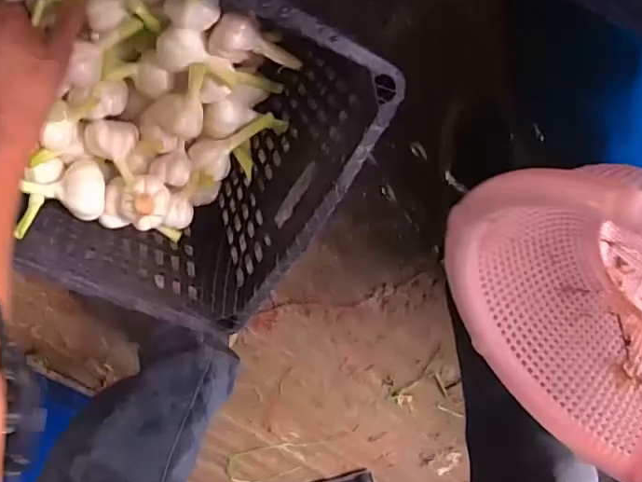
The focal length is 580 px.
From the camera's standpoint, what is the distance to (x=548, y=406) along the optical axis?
14.03 inches

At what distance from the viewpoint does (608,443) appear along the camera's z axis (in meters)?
0.328

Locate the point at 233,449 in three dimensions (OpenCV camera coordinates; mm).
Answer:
(-151, 391, 1022)

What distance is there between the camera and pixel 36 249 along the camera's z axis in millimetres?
455

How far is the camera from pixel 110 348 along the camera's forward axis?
80.4 cm

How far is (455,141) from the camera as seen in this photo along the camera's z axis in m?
0.739

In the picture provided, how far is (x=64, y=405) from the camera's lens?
2.433 ft

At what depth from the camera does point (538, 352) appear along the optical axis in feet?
1.187

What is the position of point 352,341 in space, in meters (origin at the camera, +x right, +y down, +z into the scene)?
(0.054, 0.161, 0.927)

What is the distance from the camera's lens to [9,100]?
344mm

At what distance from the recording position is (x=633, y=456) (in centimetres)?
31.0

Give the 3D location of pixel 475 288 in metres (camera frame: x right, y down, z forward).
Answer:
(0.095, 0.027, 0.338)
